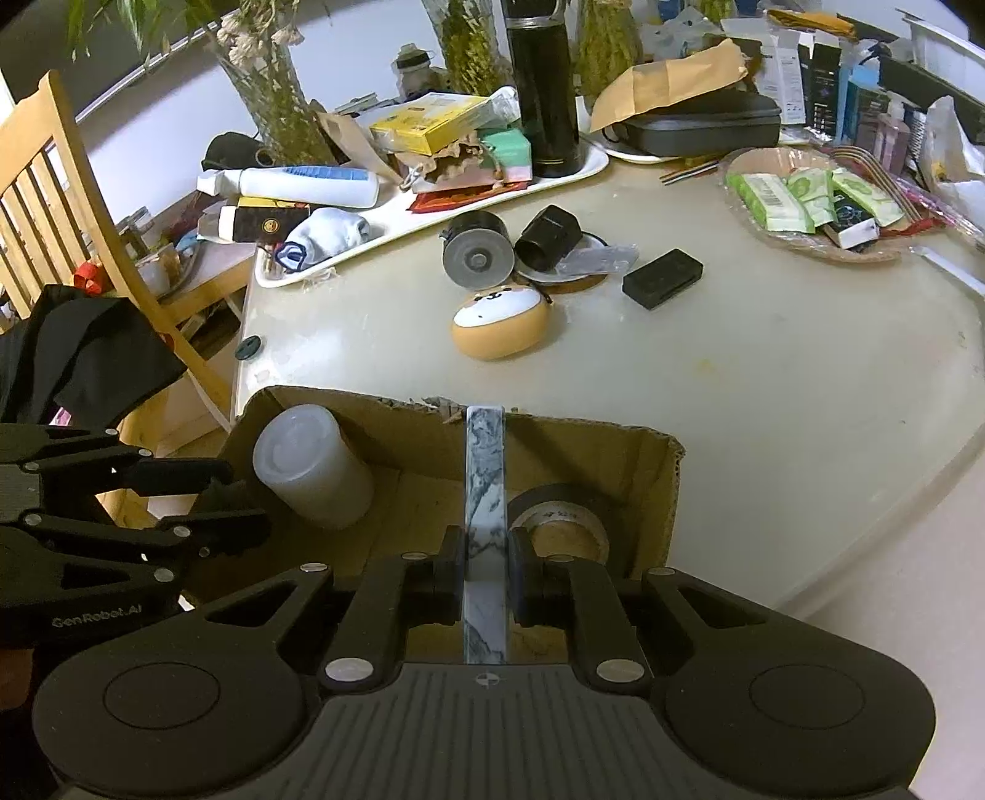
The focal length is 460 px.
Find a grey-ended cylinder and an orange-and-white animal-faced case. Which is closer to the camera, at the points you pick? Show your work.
Grey-ended cylinder: pixel (478, 250), depth ≈ 34.9 cm
Orange-and-white animal-faced case: pixel (499, 330), depth ≈ 29.9 cm
Depths: 29.9 < 34.9
Closer to the camera: orange-and-white animal-faced case
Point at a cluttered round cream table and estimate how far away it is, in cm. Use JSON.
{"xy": [770, 394], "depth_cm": 26.9}
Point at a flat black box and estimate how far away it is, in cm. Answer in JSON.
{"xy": [662, 280], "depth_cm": 32.7}
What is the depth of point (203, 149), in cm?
78.0
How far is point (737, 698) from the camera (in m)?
0.05
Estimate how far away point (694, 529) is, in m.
0.23
